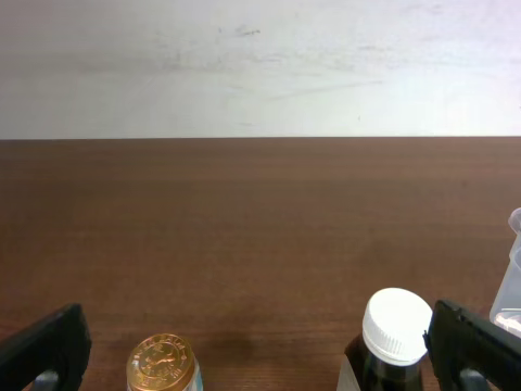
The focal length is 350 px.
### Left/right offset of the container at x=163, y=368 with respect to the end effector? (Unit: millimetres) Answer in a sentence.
The side offset from the fingertips to the container at x=163, y=368 works out to 56 millimetres to the left.

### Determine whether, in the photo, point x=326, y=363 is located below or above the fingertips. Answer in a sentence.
In the photo, point x=326, y=363 is below the fingertips.

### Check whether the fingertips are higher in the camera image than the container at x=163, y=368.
Yes.

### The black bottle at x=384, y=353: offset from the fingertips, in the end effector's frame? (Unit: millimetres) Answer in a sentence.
In the end effector's frame, the offset from the fingertips to the black bottle at x=384, y=353 is 56 millimetres to the right, 60 millimetres down and 39 millimetres forward.

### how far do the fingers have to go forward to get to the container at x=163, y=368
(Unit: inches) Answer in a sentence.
The approach depth from the fingertips to the container at x=163, y=368 is about 2.6 inches.

